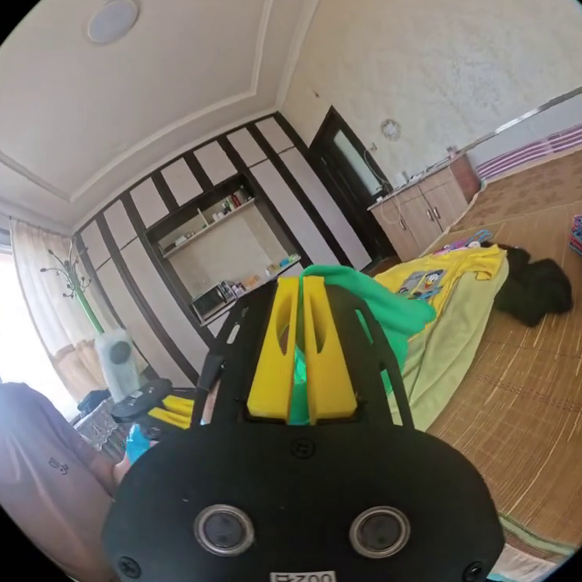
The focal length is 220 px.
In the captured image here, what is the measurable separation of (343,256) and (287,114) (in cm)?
260.8

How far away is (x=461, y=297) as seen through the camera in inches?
15.17

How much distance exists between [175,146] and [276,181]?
167.3 centimetres

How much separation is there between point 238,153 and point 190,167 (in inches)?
29.98

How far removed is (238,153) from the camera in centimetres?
291.7

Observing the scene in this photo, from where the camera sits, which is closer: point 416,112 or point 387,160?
point 416,112

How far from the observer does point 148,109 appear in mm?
1672

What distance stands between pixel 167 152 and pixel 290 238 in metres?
2.338

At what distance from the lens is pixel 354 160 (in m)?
2.557

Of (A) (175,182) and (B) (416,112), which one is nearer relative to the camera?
(B) (416,112)

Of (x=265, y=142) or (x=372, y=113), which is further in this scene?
(x=265, y=142)

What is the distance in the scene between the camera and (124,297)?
2755 mm

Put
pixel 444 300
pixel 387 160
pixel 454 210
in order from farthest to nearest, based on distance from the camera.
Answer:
pixel 387 160 → pixel 454 210 → pixel 444 300

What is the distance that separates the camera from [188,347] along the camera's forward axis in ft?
9.773

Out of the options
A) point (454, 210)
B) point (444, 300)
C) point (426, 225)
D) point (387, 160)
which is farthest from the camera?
point (387, 160)

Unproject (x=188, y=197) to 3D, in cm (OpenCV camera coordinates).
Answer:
(-152.7, -134.2, 283.8)

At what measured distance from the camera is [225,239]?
3.364 meters

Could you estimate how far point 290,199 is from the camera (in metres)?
3.118

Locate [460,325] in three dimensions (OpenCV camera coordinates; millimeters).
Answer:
(339, 76, 355)

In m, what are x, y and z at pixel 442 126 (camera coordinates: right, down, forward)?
(1.305, -1.422, 1.259)

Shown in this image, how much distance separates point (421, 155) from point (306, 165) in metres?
1.933

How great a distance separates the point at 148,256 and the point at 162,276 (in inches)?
14.22

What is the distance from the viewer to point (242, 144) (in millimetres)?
2913
